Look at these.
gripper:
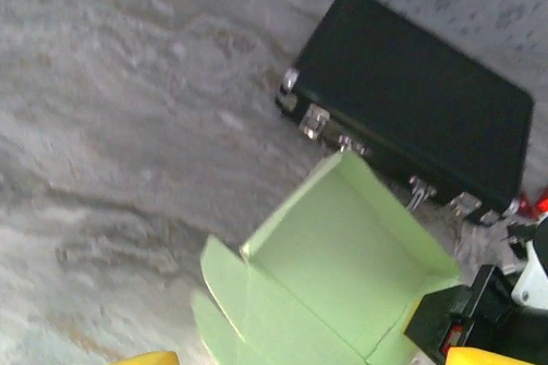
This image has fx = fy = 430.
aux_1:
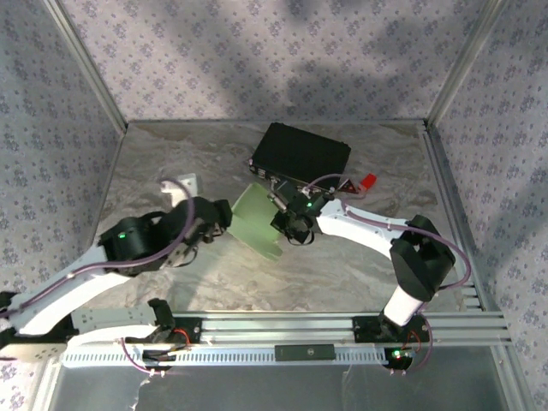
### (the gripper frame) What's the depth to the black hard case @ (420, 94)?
About 499 mm.

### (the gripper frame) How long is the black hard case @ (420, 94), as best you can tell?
About 292 mm.

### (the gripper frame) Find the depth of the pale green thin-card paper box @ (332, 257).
About 339 mm.

